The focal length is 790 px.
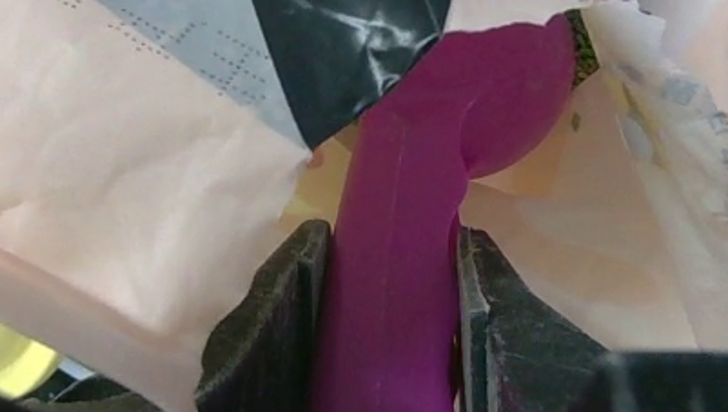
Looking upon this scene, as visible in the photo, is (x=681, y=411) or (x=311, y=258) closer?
(x=681, y=411)

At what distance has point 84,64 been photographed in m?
0.09

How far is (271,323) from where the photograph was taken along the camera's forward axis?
0.316 ft

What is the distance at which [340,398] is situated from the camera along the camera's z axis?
10.4 centimetres

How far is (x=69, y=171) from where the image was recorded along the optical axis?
8.9 cm

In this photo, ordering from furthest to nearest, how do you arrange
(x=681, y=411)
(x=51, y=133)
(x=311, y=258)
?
(x=311, y=258)
(x=51, y=133)
(x=681, y=411)

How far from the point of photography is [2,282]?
0.09 m

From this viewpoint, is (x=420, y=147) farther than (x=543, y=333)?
Yes

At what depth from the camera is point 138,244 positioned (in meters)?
0.09

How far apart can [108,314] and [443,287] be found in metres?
0.05

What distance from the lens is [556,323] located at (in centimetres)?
9.7

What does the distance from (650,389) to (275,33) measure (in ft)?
0.22

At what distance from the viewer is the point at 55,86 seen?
0.09 metres

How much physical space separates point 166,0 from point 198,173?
2.1cm

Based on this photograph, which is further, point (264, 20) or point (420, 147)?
point (420, 147)

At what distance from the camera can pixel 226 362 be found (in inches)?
3.27

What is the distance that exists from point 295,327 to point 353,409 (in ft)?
0.04

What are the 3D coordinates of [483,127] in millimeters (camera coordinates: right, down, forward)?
(23, -15, 148)

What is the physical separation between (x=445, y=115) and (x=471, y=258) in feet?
0.10

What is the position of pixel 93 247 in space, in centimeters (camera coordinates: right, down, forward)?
(-2.9, 0.4, 8.9)

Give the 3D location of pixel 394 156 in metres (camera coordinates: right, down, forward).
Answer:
(0.006, -0.009, 0.137)

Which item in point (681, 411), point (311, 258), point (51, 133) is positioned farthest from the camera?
point (311, 258)

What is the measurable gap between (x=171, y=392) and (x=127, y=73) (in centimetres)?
3.6
